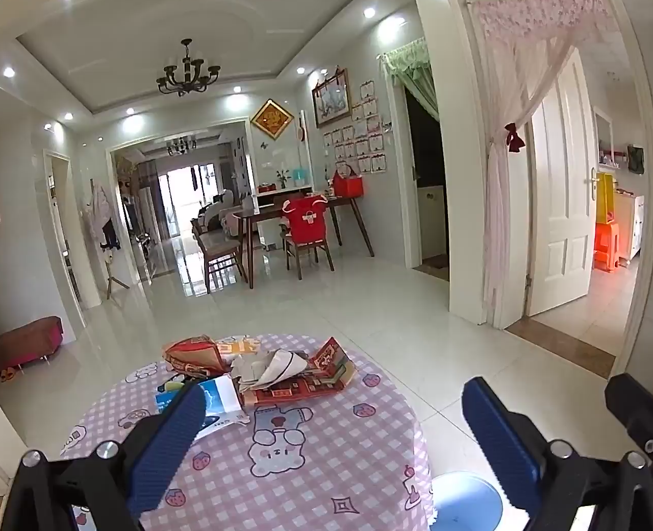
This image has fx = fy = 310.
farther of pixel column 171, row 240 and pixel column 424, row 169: pixel column 171, row 240
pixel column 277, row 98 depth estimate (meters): 4.34
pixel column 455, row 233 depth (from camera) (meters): 1.84
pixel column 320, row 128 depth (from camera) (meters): 3.93
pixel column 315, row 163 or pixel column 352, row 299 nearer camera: pixel column 352, row 299
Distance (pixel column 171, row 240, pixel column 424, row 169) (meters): 4.21
